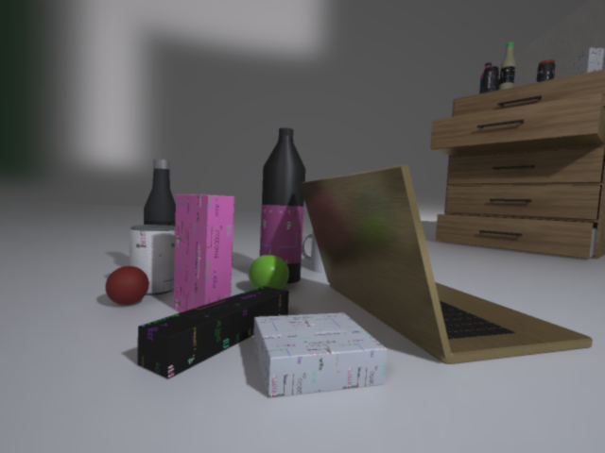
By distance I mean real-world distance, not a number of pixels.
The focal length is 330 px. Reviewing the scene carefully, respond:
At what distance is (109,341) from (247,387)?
0.181 meters

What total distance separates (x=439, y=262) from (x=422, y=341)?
701 mm

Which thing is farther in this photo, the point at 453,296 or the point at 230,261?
the point at 453,296

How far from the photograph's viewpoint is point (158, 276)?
0.531 meters

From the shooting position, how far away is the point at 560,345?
385mm

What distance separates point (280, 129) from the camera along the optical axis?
26.06 inches

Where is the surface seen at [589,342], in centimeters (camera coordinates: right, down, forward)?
(35.0, 14.1, 40.0)

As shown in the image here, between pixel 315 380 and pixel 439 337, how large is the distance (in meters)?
0.143

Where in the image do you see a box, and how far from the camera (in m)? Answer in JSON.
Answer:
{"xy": [202, 250], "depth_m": 0.409}

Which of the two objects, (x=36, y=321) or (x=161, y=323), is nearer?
(x=161, y=323)

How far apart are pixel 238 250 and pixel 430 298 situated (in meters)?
0.808

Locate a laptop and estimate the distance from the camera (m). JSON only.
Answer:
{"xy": [400, 277], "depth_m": 0.372}

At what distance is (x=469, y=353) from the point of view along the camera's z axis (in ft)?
1.136

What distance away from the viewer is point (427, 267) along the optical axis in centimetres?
32.2

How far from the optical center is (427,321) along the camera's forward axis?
13.64 inches

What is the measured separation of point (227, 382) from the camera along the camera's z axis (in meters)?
0.287

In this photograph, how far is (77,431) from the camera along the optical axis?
0.219 meters

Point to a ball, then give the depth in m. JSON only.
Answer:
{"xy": [127, 285], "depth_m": 0.455}

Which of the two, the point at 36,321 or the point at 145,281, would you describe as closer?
the point at 36,321

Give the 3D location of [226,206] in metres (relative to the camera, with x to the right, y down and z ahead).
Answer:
(-0.097, -0.026, 0.418)
